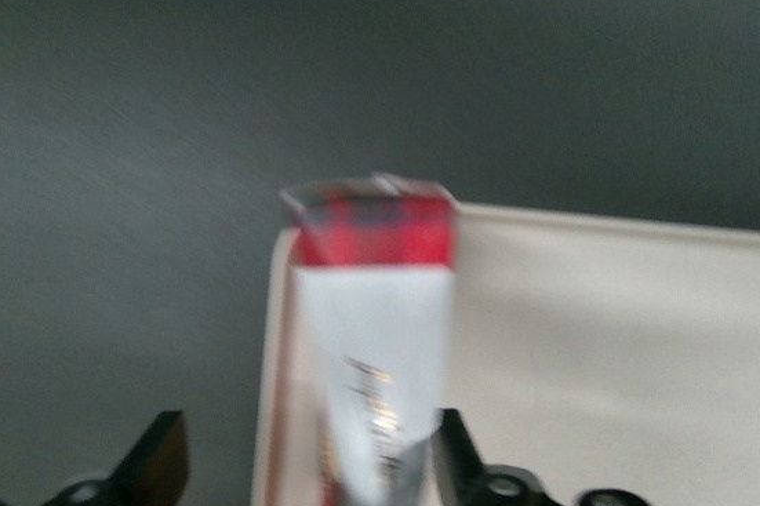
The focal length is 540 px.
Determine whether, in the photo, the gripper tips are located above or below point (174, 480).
above
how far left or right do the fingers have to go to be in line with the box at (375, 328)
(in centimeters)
2.1 cm to the right
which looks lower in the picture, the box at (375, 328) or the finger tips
the finger tips
